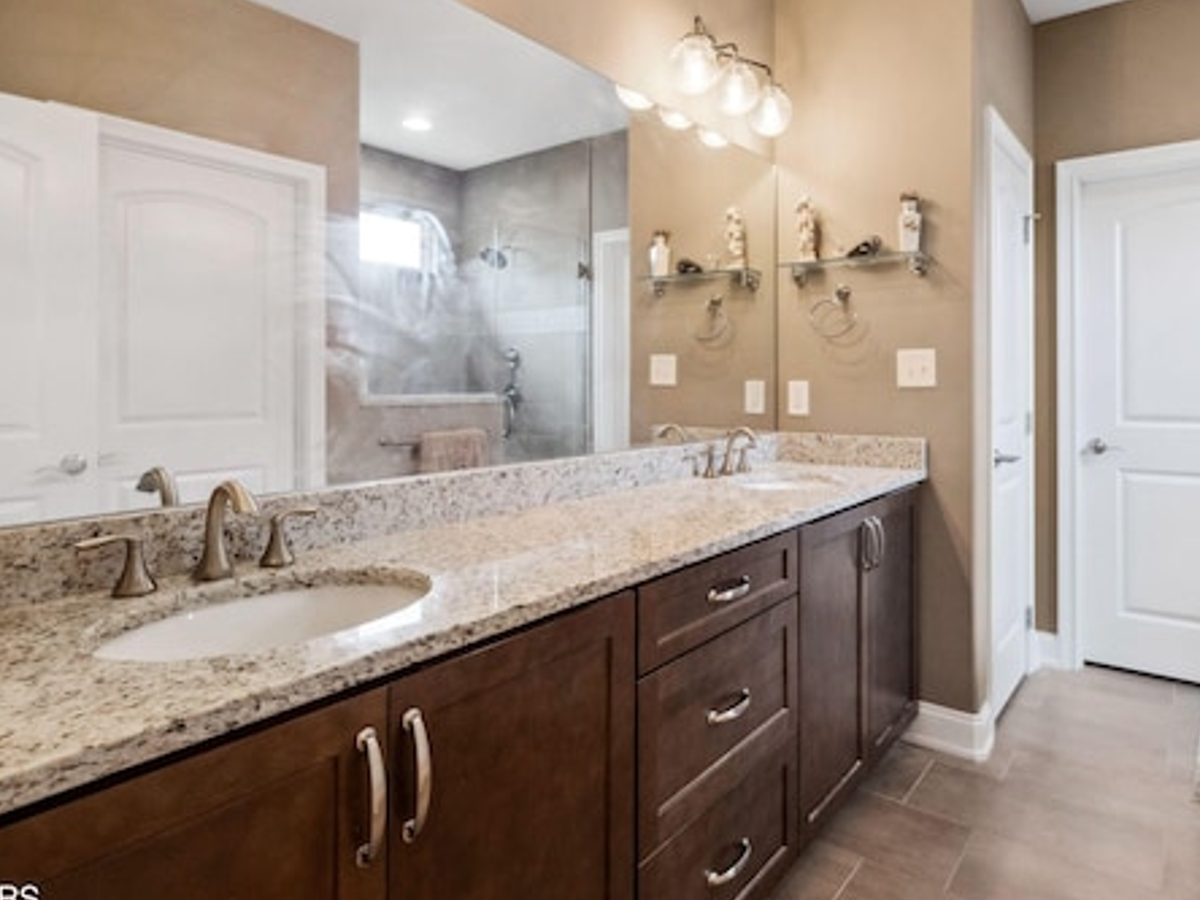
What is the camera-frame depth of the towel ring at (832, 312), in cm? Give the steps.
Edges: (834, 285), (834, 341)
Physical size across the line of sight ≈ 19.8 cm
Size in pixels = 341 - 285 = 56 px
Focal length ≈ 740 px
Distance = focal length × physical size / size in pixels = 740 × 19.8 / 56 = 261.6 cm
